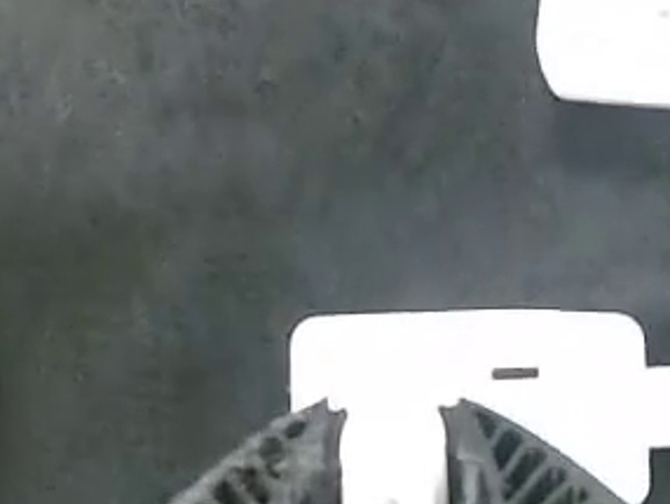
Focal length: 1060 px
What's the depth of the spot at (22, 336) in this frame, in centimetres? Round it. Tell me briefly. Approximately 18 centimetres.
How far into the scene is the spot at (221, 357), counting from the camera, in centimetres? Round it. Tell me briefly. The spot at (221, 357) sits about 18 centimetres away.
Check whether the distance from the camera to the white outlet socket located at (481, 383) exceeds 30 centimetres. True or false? false
